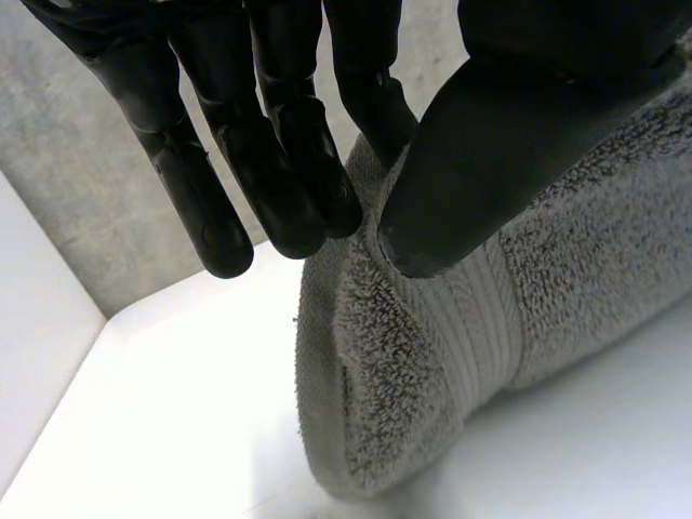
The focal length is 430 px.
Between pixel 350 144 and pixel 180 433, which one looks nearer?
pixel 180 433

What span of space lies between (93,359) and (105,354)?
20mm

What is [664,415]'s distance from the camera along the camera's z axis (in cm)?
21.2

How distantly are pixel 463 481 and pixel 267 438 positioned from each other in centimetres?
14.4

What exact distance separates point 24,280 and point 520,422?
608mm

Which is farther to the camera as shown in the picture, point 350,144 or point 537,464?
point 350,144

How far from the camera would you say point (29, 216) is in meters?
0.628

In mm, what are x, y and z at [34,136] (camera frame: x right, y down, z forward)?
(-460, -186, 618)

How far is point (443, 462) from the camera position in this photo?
0.232 m

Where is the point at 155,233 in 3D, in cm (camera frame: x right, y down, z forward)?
(-31.9, -5.0, 70.4)

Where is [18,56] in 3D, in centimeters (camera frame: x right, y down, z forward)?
(-45.7, -28.8, 58.7)

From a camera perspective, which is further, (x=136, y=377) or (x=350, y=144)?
(x=350, y=144)

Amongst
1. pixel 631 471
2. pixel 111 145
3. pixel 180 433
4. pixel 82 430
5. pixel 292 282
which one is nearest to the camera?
pixel 631 471

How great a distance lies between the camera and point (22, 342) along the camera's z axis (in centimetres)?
49.2

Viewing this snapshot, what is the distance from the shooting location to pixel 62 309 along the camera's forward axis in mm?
599

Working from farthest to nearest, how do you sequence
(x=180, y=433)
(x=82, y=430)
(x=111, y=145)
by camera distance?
(x=111, y=145) → (x=82, y=430) → (x=180, y=433)

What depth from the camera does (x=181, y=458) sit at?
320 millimetres

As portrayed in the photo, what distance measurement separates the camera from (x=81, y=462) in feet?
1.206

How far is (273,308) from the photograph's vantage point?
1.606 ft

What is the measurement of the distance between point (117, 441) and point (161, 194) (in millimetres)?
427

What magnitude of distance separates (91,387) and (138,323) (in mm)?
143

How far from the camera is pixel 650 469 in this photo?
0.193 m

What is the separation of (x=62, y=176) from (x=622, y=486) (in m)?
0.758
